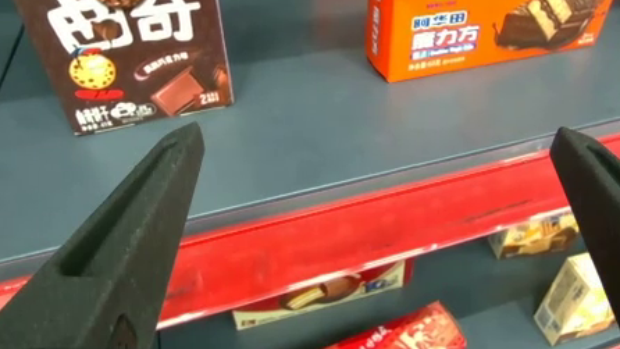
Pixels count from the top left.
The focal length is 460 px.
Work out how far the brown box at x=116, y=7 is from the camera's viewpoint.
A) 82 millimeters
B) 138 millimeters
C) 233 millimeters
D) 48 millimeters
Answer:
C
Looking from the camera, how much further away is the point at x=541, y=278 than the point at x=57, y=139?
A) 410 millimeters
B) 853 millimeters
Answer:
A
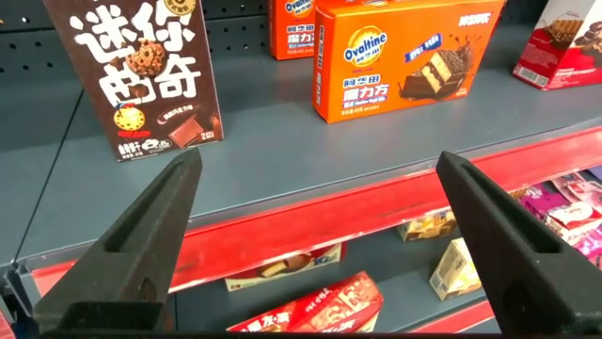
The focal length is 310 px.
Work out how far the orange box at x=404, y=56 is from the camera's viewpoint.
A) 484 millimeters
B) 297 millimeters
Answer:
B
